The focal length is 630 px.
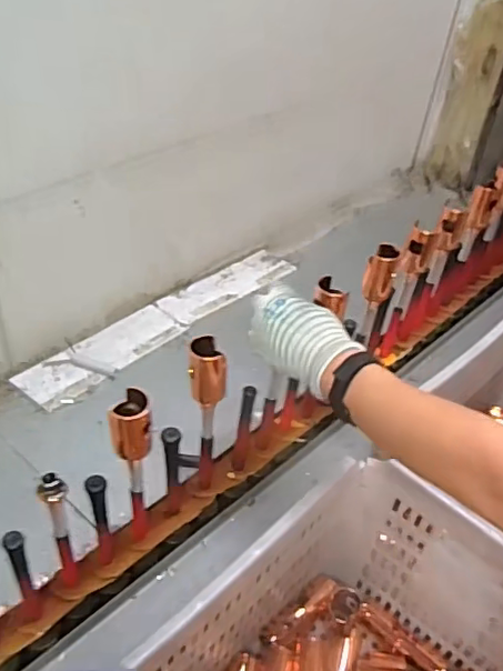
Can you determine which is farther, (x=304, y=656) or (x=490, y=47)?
(x=490, y=47)

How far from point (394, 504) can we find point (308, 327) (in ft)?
0.92

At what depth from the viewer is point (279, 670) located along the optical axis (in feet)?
2.57

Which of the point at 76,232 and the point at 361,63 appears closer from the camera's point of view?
the point at 76,232

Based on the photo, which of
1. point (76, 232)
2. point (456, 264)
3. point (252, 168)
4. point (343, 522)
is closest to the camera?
point (343, 522)

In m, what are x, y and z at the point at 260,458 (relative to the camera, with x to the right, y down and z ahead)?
(0.012, 0.176, 0.879)

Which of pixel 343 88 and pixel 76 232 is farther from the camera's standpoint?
pixel 343 88

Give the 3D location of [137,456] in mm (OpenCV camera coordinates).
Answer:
(-117, 125, 630)

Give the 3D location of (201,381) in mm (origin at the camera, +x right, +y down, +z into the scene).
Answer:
(-55, 53, 688)

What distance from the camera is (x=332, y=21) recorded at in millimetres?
1336

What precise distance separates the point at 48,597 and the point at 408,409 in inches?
17.23

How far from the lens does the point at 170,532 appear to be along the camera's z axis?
2.498 feet

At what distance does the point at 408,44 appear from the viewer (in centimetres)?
152.6

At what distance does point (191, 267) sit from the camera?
1.24m

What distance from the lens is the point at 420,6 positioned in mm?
1492

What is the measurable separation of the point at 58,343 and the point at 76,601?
488 millimetres

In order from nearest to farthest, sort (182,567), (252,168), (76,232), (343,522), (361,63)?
(182,567), (343,522), (76,232), (252,168), (361,63)

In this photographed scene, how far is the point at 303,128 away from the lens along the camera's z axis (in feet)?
4.57

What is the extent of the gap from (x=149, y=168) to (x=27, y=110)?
0.821ft

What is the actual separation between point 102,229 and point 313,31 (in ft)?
2.01

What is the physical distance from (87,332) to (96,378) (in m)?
0.12

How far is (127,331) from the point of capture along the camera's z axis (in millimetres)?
1097

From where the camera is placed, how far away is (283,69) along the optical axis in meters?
1.28
